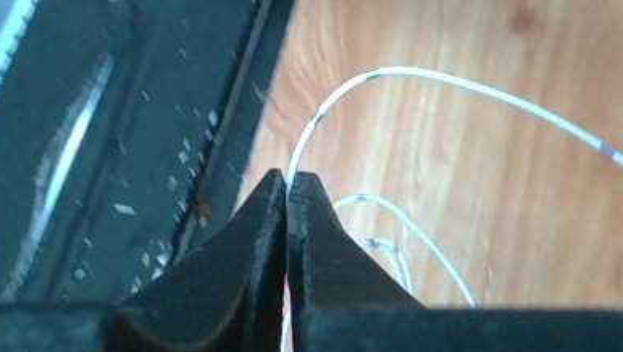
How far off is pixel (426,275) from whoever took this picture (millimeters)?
The depth is 311 mm.
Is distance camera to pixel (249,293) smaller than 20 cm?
Yep
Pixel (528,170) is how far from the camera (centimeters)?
Around 31.9 cm.
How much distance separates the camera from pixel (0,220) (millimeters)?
Depth: 335 mm.
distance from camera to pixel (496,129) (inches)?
12.8 in, roughly.
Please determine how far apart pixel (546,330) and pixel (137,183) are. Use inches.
approx 12.5 in
